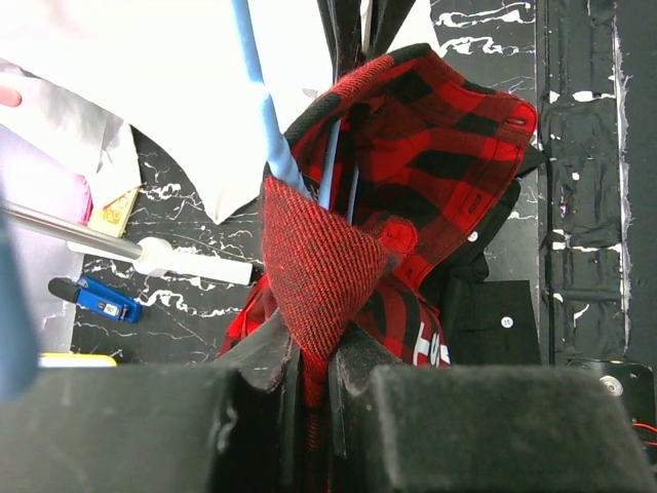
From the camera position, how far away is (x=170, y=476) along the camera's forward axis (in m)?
0.029

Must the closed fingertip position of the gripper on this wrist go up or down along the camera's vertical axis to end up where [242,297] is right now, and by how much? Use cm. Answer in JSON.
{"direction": "down", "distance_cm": 4.7}

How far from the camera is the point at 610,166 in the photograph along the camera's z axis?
0.410 metres

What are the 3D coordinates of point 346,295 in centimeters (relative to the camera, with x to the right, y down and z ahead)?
(0.6, 1.1, 9.3)

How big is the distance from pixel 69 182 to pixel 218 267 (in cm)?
35.0

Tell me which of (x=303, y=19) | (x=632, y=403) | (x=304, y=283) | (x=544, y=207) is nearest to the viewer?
(x=304, y=283)

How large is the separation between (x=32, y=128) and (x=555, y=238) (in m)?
0.701

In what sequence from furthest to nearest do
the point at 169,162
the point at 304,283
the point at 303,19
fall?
the point at 169,162, the point at 303,19, the point at 304,283

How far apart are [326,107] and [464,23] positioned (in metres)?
0.475

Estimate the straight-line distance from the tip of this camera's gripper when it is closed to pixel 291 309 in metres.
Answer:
0.056

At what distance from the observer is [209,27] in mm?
543

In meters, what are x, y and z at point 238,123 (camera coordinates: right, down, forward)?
(-0.120, -0.183, 0.586)

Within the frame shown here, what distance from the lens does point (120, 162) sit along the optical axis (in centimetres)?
67.6

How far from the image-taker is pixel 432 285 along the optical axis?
420mm

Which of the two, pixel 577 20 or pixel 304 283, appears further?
pixel 577 20

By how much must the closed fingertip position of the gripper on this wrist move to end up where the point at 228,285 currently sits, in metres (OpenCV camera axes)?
(-0.129, 0.031, 0.418)

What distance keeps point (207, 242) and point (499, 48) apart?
18.03 inches

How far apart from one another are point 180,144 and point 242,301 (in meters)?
0.269

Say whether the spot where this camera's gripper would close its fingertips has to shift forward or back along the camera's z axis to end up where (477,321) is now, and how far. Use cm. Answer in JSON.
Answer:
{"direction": "forward", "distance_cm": 27.6}

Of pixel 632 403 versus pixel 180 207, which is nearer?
pixel 632 403

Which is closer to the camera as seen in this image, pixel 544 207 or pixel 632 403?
pixel 632 403

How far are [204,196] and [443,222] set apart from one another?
40.5 cm

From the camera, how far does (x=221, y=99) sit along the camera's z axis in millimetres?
594

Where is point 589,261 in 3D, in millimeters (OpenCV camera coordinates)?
(274, 12, 406)

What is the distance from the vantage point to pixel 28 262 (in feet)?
2.082

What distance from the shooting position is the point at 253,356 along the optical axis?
8.5cm

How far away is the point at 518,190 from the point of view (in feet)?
1.394
